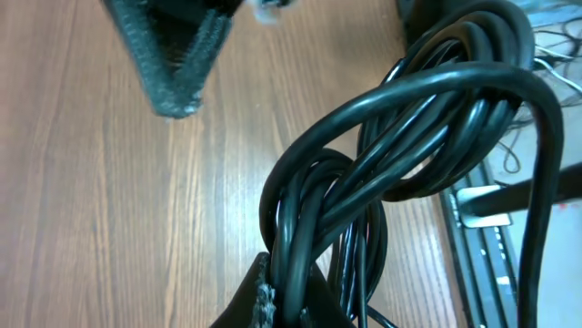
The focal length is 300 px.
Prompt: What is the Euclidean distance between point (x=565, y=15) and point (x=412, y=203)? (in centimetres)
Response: 150.5 centimetres

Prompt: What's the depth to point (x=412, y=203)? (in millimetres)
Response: 374 millimetres

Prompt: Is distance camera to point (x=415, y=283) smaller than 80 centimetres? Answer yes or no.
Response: yes

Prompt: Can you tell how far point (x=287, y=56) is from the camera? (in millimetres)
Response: 456 millimetres

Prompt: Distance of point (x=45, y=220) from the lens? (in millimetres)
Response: 446 millimetres

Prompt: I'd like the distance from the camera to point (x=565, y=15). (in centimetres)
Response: 125.4 centimetres

